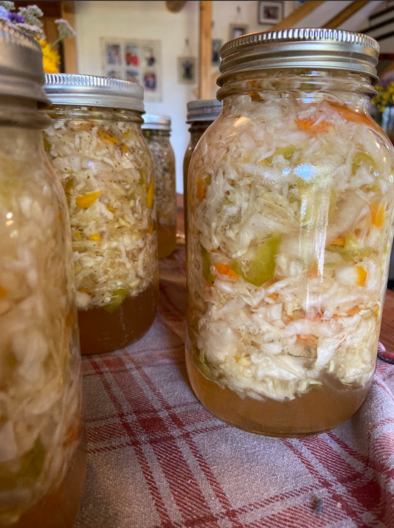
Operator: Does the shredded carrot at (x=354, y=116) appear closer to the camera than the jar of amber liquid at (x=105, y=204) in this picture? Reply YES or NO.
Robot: YES.
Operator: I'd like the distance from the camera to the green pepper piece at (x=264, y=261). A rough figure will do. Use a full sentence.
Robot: From the viewpoint of this photo, the green pepper piece at (x=264, y=261) is 35cm away.
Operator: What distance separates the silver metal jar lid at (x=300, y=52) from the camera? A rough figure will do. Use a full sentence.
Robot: The z-distance from the camera to the silver metal jar lid at (x=300, y=52) is 33cm.
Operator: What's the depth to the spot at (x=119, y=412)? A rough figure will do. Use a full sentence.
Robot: The spot at (x=119, y=412) is at a depth of 40cm.
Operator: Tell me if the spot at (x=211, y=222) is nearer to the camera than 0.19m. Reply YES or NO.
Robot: NO.
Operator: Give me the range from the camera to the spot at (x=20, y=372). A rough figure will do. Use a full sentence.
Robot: The estimated depth of the spot at (x=20, y=372) from the camera is 28cm.
